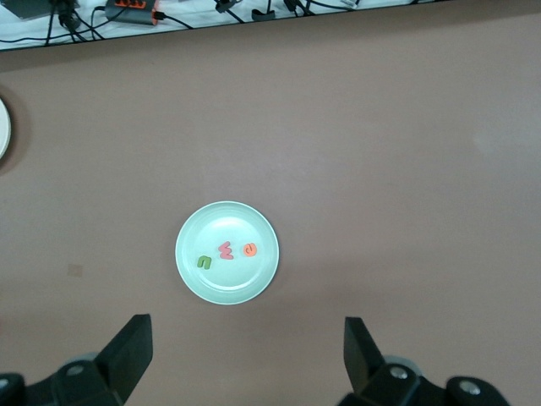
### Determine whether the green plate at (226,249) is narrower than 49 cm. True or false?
true

